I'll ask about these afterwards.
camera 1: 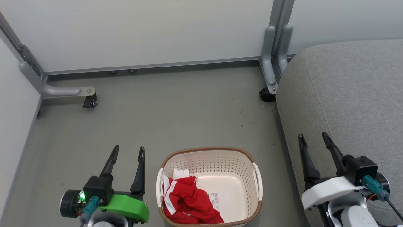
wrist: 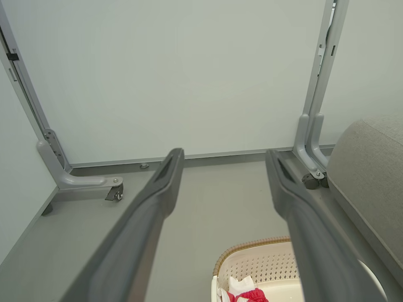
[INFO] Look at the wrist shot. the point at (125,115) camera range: 29.7in
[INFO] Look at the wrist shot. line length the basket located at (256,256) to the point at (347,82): 28.8in
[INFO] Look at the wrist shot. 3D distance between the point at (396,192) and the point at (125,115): 32.0in
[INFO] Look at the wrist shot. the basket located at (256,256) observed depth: 18.5in
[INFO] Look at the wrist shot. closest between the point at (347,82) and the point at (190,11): the point at (190,11)
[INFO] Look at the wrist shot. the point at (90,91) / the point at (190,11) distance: 16.2in
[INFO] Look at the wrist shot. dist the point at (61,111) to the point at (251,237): 29.8in
